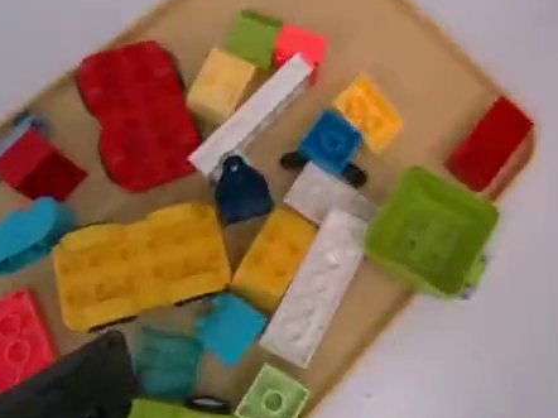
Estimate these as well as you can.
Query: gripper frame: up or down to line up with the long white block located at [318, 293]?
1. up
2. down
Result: 2
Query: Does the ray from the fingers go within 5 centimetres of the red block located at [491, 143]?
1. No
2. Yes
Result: 1
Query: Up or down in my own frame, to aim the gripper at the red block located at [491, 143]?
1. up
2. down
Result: 2
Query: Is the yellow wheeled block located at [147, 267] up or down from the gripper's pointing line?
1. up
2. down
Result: 2
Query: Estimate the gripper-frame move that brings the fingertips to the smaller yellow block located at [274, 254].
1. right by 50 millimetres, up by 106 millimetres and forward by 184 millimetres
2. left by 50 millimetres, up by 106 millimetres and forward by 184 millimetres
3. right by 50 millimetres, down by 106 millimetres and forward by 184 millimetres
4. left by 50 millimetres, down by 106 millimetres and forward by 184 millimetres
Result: 4
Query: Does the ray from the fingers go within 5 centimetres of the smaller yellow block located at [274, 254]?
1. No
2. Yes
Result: 1
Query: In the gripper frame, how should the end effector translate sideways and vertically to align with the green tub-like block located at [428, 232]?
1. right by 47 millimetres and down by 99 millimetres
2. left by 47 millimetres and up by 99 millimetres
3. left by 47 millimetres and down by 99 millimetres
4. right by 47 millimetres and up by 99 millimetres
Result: 1
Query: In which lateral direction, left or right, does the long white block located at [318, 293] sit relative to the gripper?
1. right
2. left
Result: 2
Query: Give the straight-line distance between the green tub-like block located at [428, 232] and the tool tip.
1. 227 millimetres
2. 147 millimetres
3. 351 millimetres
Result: 1
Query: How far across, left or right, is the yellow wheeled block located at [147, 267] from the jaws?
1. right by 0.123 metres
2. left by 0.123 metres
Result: 2
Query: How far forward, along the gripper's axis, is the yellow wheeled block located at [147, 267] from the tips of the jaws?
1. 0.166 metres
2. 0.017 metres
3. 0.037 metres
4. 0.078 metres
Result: 1
